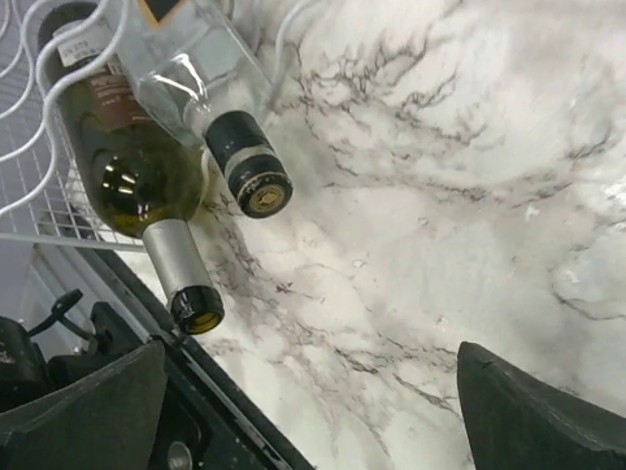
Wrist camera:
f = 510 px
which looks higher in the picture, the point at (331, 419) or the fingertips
the fingertips
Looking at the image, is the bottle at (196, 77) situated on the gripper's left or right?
left
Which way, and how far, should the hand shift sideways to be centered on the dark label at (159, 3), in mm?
left 88 millimetres
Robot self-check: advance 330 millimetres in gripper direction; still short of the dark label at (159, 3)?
no
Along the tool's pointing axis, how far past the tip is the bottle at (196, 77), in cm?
~18.7 centimetres
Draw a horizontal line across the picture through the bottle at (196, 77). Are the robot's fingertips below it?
yes
